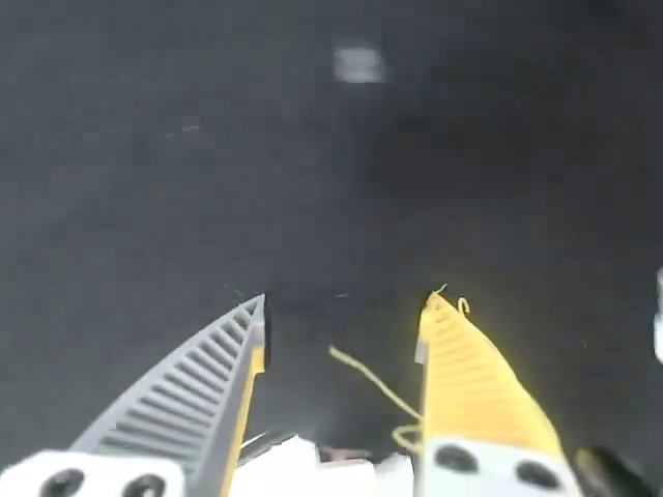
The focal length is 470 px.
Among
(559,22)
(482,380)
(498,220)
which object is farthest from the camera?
(498,220)

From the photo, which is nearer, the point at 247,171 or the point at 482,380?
the point at 482,380

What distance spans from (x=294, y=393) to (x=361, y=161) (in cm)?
11.8

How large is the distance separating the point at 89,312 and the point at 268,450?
11.2cm

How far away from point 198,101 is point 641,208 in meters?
0.166

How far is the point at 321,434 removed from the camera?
23.4 centimetres

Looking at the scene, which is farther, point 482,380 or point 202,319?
point 202,319

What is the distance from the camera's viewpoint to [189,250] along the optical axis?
0.178 metres

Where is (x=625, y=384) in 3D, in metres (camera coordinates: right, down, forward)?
(0.148, 0.069, 0.228)

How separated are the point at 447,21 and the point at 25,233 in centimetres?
16.2

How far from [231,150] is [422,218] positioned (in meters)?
0.074

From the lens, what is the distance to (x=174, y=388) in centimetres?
9.3

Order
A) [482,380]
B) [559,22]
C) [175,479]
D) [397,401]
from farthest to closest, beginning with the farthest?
[397,401] → [559,22] → [482,380] → [175,479]

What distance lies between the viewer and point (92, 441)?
0.079 m

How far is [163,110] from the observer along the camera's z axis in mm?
150

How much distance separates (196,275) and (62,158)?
2.42 inches

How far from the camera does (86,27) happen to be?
0.138 m

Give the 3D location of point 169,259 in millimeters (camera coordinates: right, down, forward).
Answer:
(-57, 7, 180)

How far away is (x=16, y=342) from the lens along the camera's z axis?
19.9 centimetres

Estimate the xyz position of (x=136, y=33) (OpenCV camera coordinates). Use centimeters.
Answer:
(-5.4, -6.1, 13.8)

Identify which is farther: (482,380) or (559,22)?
(559,22)

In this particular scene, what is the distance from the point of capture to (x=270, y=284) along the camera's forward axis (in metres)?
0.188

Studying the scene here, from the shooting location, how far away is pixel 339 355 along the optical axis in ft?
0.689
